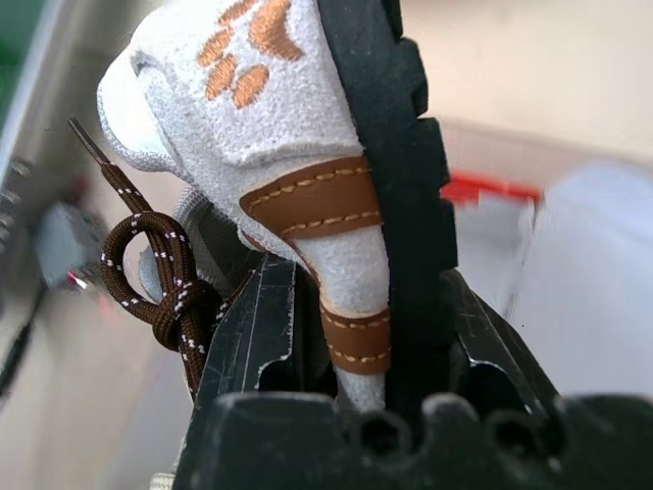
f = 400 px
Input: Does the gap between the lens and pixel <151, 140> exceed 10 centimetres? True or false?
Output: False
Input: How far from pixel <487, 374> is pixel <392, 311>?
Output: ~1.8 centimetres
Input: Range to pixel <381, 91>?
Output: ~5.7 centimetres
